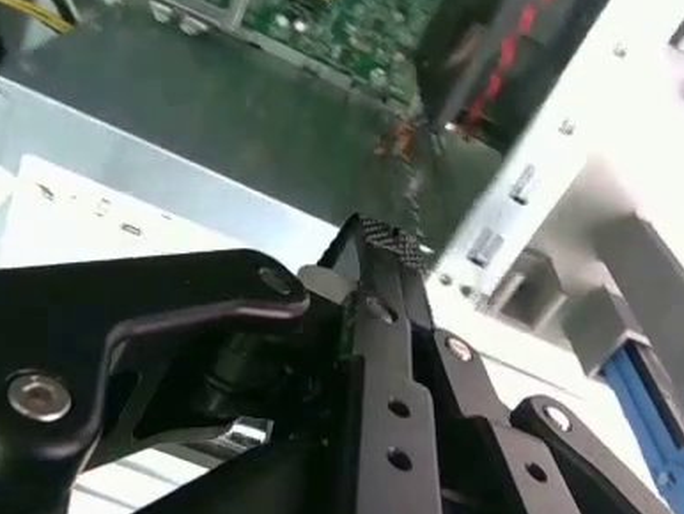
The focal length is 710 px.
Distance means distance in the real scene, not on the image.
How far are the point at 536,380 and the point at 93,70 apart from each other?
32.5 cm

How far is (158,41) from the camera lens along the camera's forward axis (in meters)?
0.281

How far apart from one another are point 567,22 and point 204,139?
0.113 metres

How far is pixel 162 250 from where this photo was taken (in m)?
0.223

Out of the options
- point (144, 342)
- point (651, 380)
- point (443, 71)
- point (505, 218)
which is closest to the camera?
point (144, 342)

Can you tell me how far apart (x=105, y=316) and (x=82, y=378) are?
0.50 inches

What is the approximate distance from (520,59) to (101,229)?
133 mm

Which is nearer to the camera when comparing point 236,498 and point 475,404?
point 236,498

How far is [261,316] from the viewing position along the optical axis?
0.104m

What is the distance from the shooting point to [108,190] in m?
0.214

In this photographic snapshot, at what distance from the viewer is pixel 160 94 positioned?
240 millimetres

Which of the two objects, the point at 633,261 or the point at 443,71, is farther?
the point at 633,261

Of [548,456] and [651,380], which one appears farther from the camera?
[651,380]

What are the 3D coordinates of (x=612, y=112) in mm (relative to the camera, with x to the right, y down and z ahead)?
(69, -37, 182)

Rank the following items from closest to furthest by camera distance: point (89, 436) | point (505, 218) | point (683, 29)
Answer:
point (89, 436) → point (505, 218) → point (683, 29)

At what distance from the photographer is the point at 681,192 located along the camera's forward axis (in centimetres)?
37.1

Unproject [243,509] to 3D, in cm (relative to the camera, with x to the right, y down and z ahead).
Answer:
(-1.1, 2.7, 7.5)

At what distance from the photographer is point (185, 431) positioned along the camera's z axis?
4.07 inches

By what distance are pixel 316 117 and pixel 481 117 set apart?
0.109 metres

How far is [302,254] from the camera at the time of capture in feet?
0.731

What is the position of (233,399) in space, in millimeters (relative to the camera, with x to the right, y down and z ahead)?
(-17, 22, 107)

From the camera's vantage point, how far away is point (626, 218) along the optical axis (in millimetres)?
379

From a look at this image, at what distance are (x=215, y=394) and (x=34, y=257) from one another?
0.145m
